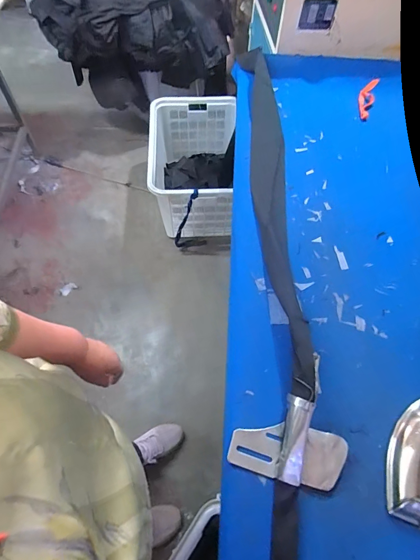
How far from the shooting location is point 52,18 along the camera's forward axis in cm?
165.2

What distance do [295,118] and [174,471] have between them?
1.21m

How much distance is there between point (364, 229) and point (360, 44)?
824 mm

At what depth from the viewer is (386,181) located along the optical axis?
0.83 metres

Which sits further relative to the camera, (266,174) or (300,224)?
(266,174)

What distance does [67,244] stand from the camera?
1692 mm

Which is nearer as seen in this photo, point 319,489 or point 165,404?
point 319,489

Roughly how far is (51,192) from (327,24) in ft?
4.94

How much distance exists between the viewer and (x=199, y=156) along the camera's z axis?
1942 millimetres

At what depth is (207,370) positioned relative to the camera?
131.7 centimetres

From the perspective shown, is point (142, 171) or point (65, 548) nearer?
point (65, 548)

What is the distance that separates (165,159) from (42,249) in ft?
2.71

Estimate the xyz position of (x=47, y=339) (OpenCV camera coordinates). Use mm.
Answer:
(-233, 85, 481)

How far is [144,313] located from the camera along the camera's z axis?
152.3 cm

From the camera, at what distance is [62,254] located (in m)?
1.66

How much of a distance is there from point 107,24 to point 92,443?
1.83 meters

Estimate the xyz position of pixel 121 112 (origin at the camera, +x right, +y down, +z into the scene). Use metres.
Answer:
(-0.529, -0.999, 2.001)

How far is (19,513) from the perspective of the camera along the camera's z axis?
0.618ft

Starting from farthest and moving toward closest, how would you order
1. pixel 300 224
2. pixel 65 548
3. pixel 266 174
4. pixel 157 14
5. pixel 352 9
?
pixel 157 14
pixel 352 9
pixel 266 174
pixel 300 224
pixel 65 548

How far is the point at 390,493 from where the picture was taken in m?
0.48

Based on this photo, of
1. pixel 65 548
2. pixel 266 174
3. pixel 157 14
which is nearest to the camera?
pixel 65 548

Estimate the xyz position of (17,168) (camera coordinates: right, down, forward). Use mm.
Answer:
(-1108, -640, 1928)

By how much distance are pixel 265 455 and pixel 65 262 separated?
4.706 feet
